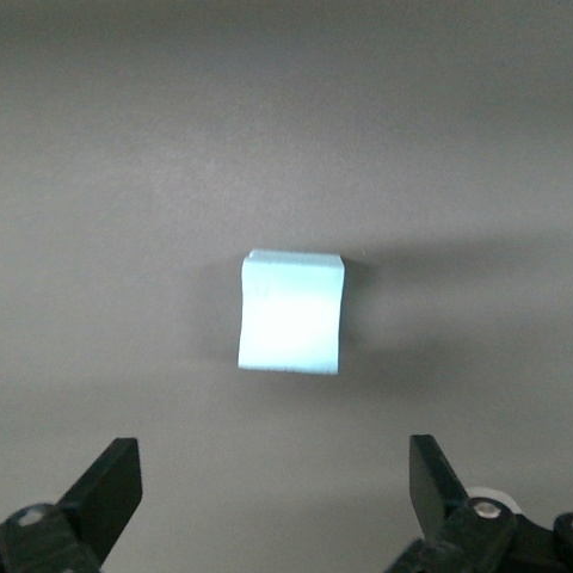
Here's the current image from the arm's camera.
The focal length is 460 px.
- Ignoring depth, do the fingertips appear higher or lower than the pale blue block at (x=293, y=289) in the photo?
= lower
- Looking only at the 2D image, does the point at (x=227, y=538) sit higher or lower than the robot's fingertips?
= lower
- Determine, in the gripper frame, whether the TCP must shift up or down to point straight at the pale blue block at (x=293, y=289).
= up
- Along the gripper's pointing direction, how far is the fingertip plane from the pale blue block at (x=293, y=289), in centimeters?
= 10.2
